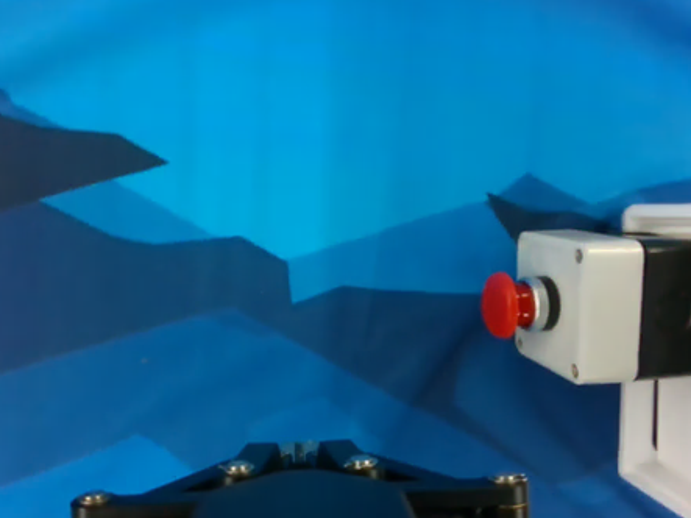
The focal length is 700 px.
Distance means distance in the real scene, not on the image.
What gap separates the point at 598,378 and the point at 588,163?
0.136 meters

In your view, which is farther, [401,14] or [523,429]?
[523,429]

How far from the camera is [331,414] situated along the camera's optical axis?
1.338 ft

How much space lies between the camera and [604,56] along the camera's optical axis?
425mm

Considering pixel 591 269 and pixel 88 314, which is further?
pixel 88 314

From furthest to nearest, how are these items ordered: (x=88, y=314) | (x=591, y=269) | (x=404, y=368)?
(x=404, y=368) > (x=88, y=314) > (x=591, y=269)

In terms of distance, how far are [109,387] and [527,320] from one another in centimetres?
22.9

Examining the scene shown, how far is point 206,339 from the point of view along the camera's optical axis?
0.391 metres

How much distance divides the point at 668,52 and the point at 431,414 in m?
0.257

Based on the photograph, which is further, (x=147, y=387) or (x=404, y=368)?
(x=404, y=368)

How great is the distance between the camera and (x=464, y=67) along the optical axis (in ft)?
1.339

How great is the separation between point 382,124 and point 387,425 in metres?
0.175

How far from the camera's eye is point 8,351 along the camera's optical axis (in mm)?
371

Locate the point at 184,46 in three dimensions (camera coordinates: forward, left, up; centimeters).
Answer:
(37.6, 8.6, 11.4)

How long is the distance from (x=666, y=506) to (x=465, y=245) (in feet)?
0.612

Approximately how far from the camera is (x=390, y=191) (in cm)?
40.5

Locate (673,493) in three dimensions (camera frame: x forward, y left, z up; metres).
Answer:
(0.408, -0.184, -0.132)

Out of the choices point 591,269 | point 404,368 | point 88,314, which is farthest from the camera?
point 404,368

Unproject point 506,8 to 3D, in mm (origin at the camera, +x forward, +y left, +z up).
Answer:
(410, -91, 143)

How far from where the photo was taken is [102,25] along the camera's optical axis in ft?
1.200

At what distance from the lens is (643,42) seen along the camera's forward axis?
16.87 inches

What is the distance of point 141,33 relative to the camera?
37.0 cm

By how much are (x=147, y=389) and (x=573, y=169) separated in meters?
0.278
